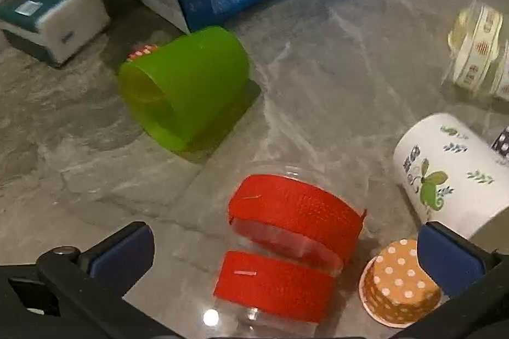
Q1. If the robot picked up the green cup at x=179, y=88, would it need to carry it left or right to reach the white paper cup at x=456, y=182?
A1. Right.

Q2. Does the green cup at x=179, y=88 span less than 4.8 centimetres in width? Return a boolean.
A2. False

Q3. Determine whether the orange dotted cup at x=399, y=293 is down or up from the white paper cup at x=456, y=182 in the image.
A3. Down.

